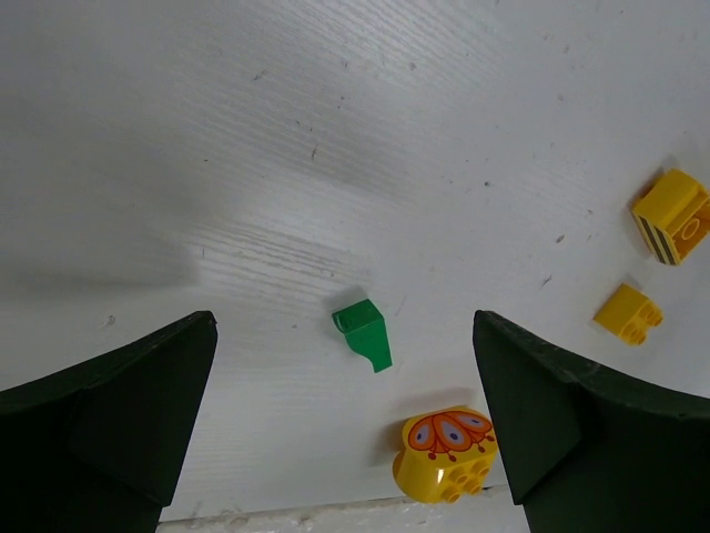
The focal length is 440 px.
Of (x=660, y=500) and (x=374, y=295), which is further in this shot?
(x=374, y=295)

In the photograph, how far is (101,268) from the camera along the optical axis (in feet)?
0.47

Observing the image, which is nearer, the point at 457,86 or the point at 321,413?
the point at 457,86

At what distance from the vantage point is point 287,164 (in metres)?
0.15

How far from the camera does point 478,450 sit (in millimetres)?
249

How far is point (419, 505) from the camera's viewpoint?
32.2 cm

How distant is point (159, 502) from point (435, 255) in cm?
14.6

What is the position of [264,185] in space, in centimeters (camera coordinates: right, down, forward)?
(-3.3, -3.1, 15.4)

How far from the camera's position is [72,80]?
0.385 feet

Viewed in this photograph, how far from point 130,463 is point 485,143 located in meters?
0.17

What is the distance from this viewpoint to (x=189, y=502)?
219mm

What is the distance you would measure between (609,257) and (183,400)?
255 millimetres

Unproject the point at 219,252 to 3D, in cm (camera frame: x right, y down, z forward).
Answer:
(-5.1, -0.7, 16.0)

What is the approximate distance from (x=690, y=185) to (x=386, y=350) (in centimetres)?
19.3

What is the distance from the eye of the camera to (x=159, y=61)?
0.12m

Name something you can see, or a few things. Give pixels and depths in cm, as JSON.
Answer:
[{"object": "green brick", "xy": [362, 333], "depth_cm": 19.0}, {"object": "table", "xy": [333, 133], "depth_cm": 15.6}]

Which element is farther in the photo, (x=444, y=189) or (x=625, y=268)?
(x=625, y=268)

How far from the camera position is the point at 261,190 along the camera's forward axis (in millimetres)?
155
